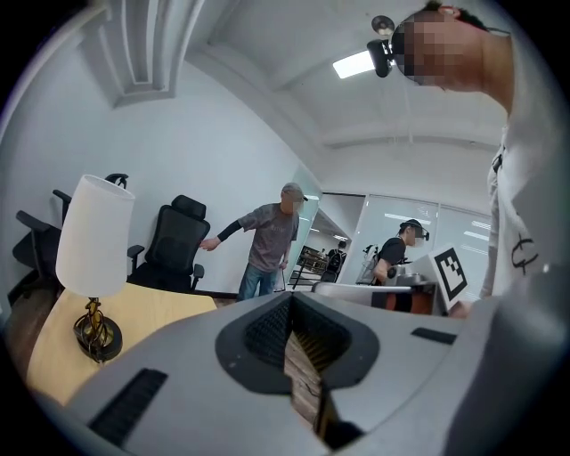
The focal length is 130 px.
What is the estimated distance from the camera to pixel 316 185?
8.004 feet

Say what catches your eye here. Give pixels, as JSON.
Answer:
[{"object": "bright ceiling panel", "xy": [356, 63]}]

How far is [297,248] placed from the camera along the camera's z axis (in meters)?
2.430

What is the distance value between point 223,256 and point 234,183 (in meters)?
0.928

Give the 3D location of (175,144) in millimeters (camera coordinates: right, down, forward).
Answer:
(-1108, -821, 990)

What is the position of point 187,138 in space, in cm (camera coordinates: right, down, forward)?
(-101.9, -90.7, 104.5)

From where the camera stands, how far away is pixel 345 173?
2.311m

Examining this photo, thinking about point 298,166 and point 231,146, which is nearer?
point 231,146

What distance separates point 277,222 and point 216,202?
781 millimetres

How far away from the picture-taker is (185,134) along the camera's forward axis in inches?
40.14

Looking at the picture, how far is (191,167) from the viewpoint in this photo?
115.9 centimetres

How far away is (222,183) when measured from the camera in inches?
55.75

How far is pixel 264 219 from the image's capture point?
1.177m

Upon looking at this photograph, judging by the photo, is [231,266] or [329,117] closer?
[231,266]

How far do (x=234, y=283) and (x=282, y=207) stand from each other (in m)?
1.333

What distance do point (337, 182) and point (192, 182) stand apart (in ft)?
7.527

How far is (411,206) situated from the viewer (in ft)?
4.850

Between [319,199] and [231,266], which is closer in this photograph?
[231,266]
